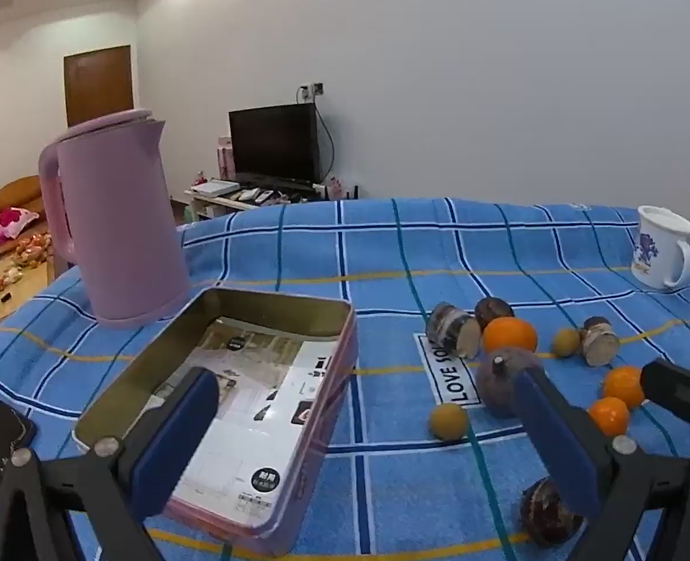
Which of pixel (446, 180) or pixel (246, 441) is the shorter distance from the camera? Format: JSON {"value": "pixel (246, 441)"}
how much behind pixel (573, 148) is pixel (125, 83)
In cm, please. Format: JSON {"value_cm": 206}
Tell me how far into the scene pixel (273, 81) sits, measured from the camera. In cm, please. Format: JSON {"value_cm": 193}
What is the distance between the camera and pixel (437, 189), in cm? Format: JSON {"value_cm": 156}
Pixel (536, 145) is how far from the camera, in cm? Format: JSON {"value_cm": 119}
